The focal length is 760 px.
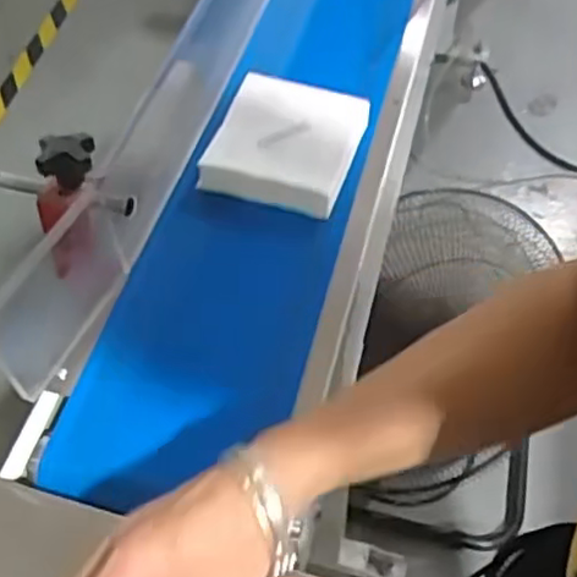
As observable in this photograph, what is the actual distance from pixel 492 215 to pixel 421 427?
0.794m

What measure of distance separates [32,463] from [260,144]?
309 mm

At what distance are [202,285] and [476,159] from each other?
4.041ft

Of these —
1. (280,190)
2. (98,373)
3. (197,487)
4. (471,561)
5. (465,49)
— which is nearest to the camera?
(197,487)

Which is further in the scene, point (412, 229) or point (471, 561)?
point (471, 561)

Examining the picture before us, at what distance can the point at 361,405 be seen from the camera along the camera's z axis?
39.8 cm

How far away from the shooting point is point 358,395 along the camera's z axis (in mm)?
403

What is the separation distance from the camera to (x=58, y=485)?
527 mm

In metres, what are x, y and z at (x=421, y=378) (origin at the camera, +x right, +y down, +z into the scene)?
(0.070, 0.047, 0.410)

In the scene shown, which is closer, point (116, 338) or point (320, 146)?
point (116, 338)

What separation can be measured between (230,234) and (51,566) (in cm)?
29.9

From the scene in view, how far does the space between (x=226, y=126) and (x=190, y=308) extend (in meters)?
0.160

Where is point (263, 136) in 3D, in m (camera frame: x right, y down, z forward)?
(-0.022, -0.131, 0.648)

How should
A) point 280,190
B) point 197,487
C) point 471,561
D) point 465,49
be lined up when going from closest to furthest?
point 197,487 → point 280,190 → point 471,561 → point 465,49

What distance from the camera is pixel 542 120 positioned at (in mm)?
1899

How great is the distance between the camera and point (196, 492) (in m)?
0.377

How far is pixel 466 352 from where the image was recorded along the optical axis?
16.09 inches

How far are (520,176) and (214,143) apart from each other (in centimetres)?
125.1

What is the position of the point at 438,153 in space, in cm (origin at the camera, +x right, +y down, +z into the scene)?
(33.4, -30.3, 168.7)

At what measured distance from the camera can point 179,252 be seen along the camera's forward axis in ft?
2.028

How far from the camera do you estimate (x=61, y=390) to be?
55.1cm

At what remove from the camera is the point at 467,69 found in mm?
1885
